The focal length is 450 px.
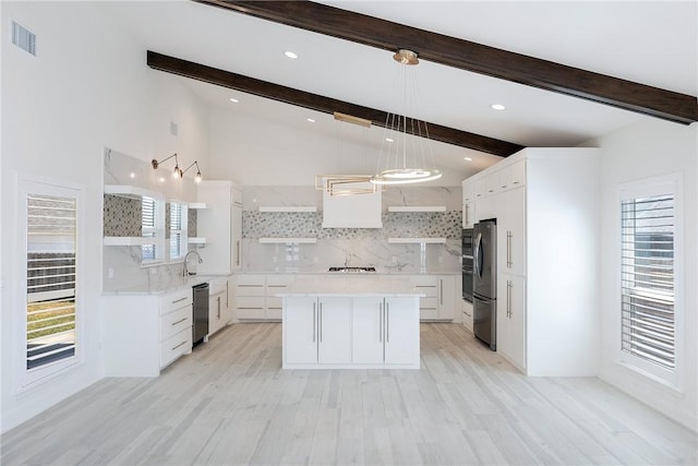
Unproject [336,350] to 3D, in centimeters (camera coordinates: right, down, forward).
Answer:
(-13, 126, 483)

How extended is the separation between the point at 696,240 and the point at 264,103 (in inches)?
218

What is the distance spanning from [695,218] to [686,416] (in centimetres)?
148

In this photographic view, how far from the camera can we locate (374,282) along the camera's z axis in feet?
17.7

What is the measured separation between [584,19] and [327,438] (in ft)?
10.4

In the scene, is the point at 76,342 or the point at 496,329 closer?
the point at 76,342

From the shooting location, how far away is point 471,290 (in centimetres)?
681

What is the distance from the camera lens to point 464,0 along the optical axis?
9.32 feet

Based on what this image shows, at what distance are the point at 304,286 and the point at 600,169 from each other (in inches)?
130

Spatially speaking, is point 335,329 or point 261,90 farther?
point 261,90

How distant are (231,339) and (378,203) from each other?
3181mm

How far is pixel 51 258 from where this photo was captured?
385 cm

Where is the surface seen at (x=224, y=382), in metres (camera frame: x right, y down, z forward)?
(-1.21, 1.45, 4.38)

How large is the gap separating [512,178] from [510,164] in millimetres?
163

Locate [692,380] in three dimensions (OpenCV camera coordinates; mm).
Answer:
(2575, 1105, 3402)

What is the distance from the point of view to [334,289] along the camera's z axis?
469 centimetres

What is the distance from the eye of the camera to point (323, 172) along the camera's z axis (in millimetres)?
7996

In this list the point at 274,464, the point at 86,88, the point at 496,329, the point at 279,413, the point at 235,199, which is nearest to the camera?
the point at 274,464

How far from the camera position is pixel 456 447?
118 inches

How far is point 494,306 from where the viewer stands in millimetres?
5586

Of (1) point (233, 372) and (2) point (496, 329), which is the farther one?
(2) point (496, 329)

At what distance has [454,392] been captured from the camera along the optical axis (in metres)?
4.10

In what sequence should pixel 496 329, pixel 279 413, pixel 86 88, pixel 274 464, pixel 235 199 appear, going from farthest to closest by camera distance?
pixel 235 199 > pixel 496 329 > pixel 86 88 > pixel 279 413 > pixel 274 464
